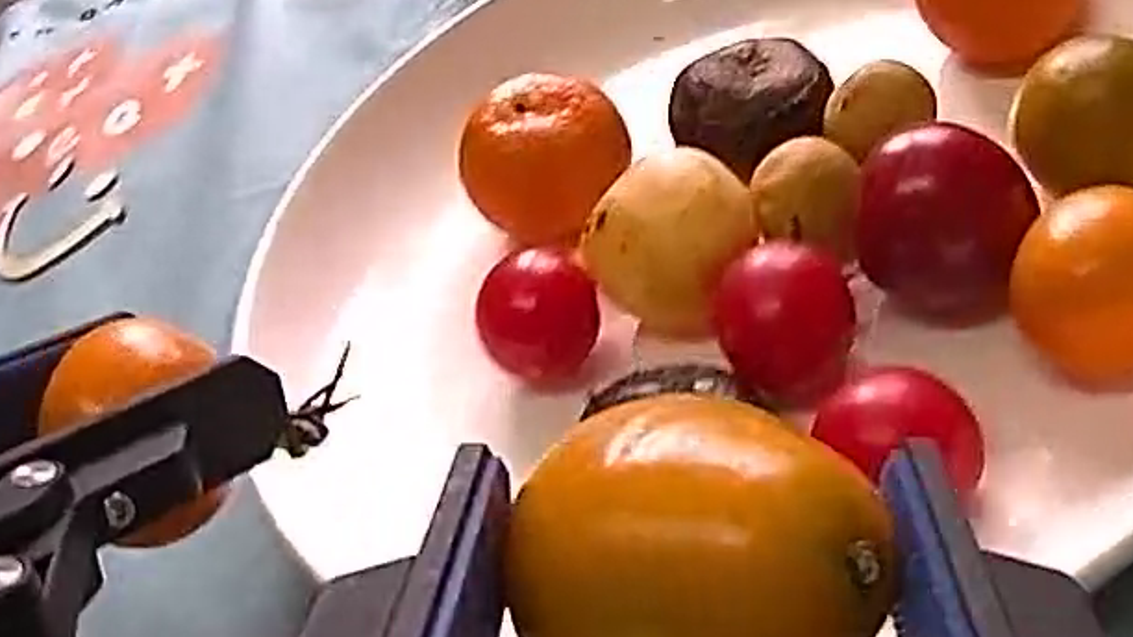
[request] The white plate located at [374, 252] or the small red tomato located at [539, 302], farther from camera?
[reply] the white plate
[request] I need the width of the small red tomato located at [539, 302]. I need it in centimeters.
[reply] 2.9 centimeters
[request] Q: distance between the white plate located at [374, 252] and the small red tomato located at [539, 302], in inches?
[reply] 2.9 inches
